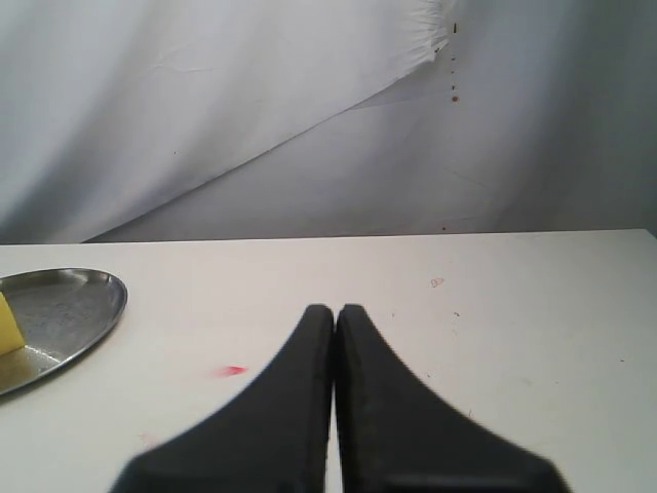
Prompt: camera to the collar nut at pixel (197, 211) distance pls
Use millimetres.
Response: not in view

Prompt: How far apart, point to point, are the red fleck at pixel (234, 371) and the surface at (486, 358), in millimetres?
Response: 226

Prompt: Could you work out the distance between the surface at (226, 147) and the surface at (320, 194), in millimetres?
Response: 166

